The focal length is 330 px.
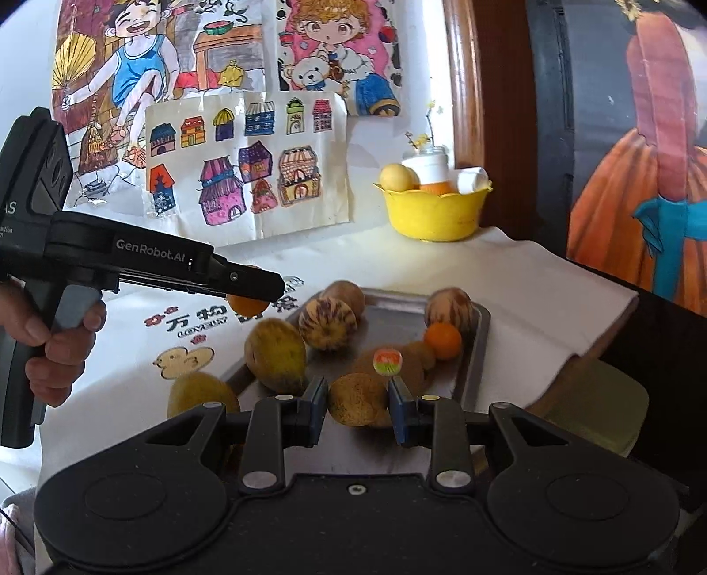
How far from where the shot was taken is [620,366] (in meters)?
0.605

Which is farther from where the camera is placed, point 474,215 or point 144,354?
point 474,215

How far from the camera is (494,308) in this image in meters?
0.363

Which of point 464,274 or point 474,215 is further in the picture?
point 474,215

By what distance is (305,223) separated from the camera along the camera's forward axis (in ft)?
1.949

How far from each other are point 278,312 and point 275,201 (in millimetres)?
251

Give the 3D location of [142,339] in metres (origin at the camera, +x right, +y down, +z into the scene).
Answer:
(-0.272, 0.042, 0.353)

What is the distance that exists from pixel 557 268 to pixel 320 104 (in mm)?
490

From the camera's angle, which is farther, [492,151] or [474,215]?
[492,151]

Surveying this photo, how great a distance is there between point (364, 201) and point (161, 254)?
1.837 ft

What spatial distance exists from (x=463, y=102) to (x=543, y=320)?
469 millimetres

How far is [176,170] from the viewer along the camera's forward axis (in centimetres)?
44.0

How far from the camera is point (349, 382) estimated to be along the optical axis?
13.3 centimetres

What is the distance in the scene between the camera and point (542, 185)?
0.681 m

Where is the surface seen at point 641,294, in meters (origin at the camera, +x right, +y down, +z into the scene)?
(0.642, -0.026, 0.543)

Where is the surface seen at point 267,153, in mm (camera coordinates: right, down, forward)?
(-154, -262, 510)

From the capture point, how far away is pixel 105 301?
1.472 ft

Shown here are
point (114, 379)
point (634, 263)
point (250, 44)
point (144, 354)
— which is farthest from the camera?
point (634, 263)

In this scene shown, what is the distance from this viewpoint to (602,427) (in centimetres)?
45.4

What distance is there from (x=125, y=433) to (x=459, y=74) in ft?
2.490

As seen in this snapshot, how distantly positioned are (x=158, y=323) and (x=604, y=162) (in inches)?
34.77

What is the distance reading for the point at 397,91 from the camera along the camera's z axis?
57.4cm

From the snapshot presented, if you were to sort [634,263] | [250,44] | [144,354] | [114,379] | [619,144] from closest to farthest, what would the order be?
1. [114,379]
2. [144,354]
3. [250,44]
4. [619,144]
5. [634,263]
